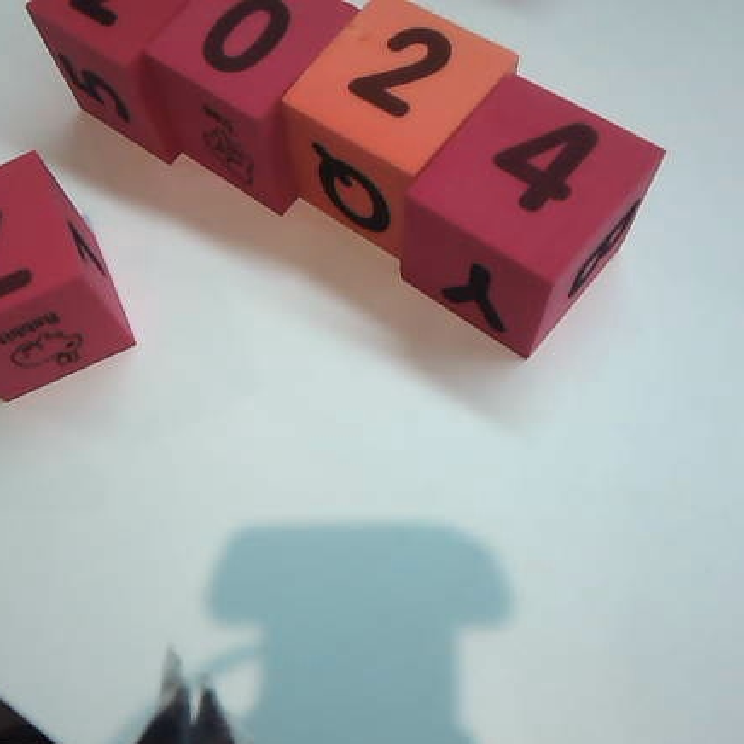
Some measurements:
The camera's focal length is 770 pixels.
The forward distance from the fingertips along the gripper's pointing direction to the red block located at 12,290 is 14.9 cm.
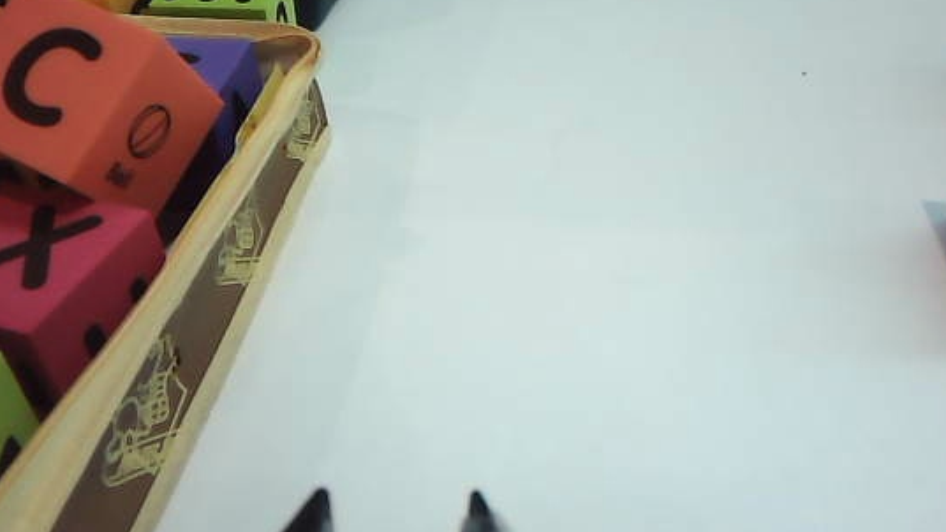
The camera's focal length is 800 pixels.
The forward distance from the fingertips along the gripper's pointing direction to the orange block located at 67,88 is 15.3 cm.
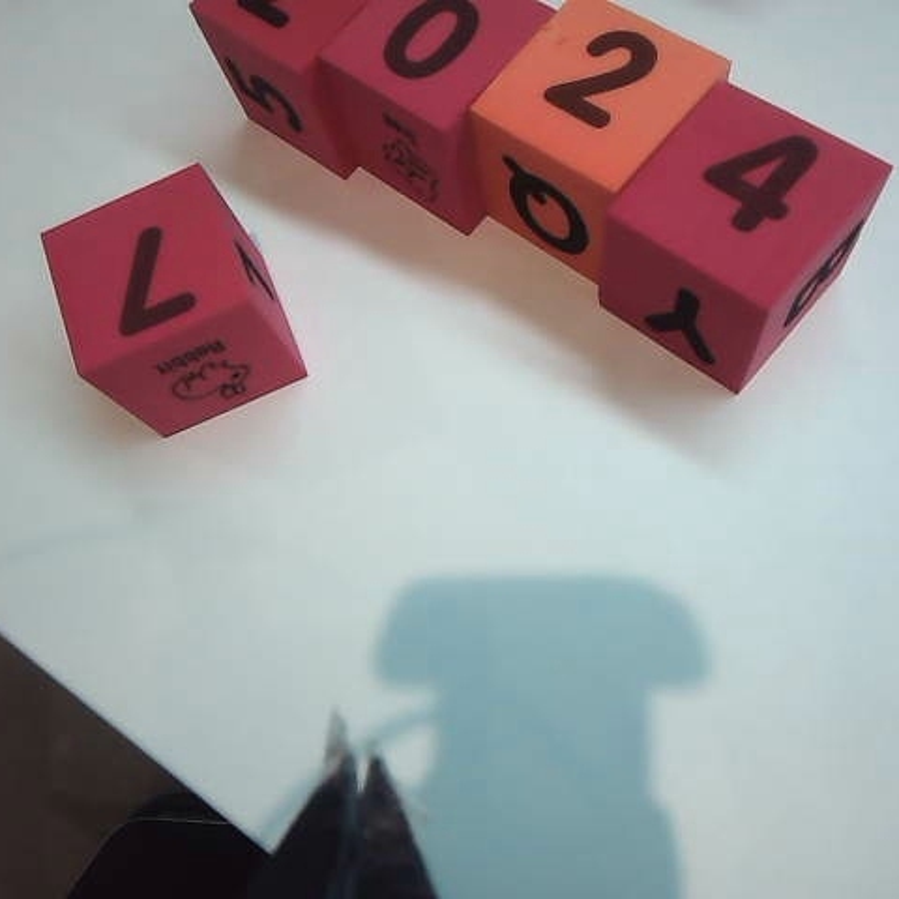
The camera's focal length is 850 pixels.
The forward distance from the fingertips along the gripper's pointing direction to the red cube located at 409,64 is 20.4 cm.
